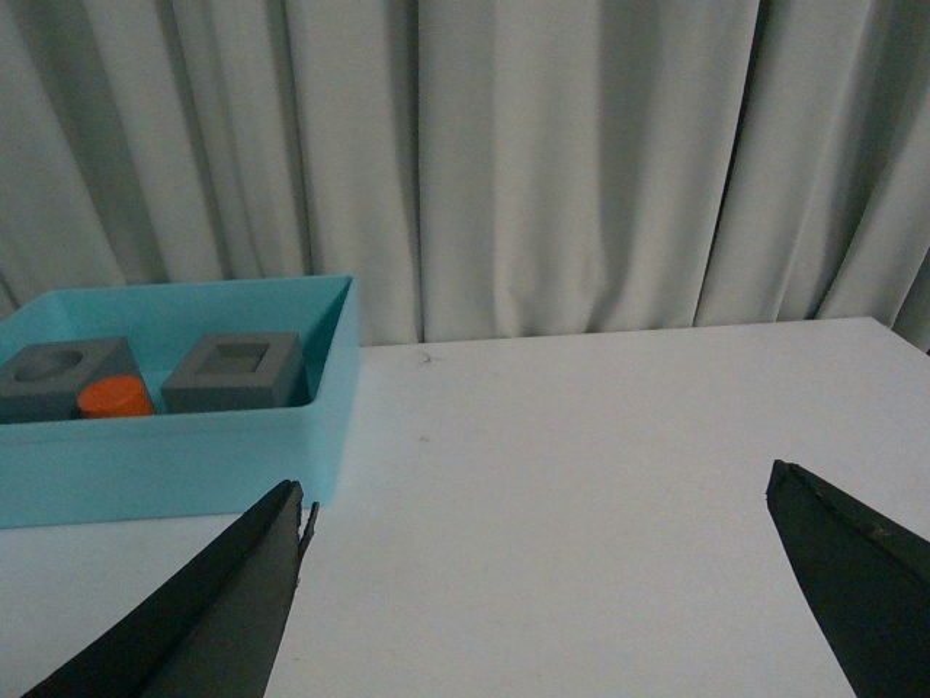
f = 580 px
### Gripper needs to go left or right to reach the square-recess gray cube at <230, 371>?
A. right B. left
B.

### How far ahead of the fingertips is the square-recess gray cube at <230, 371>, measured along the gripper's pointing direction?
A. 33.8 centimetres B. 16.4 centimetres
A.

